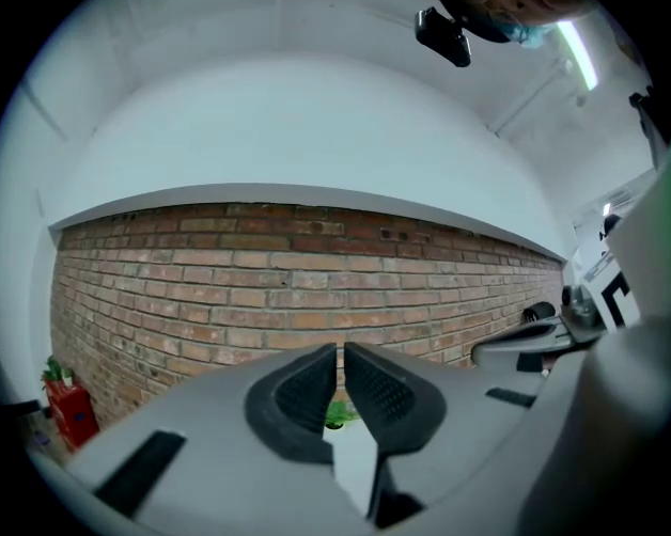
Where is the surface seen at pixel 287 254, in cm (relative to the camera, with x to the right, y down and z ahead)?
(-14.4, -4.0, 47.5)

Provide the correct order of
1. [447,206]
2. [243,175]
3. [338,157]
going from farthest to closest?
1. [447,206]
2. [338,157]
3. [243,175]

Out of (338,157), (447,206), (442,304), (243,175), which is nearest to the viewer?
(243,175)

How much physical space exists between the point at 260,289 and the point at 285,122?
55.2 centimetres

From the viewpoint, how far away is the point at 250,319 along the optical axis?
417 millimetres

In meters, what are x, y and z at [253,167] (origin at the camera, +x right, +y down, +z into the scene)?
(-0.219, -0.270, 0.362)

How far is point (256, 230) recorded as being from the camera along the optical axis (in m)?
0.47

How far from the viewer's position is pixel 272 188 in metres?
0.39

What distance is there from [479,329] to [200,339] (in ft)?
3.44

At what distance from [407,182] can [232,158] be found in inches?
20.63

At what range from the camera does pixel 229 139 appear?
1.205 feet

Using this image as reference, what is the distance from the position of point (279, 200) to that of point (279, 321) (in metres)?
0.35

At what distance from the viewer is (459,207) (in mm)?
469

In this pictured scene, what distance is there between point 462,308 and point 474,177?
1.971 feet

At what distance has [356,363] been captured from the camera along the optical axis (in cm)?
9.9

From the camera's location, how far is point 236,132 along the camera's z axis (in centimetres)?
37.6

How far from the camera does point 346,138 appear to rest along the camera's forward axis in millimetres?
435

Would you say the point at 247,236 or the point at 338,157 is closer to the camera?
the point at 338,157

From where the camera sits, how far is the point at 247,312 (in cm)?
41.9

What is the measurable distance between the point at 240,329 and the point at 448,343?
2.333 ft

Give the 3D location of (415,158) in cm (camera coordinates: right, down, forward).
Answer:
(28.4, -39.3, 47.3)

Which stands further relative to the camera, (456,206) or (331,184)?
(456,206)

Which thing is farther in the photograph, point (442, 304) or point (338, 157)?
point (442, 304)
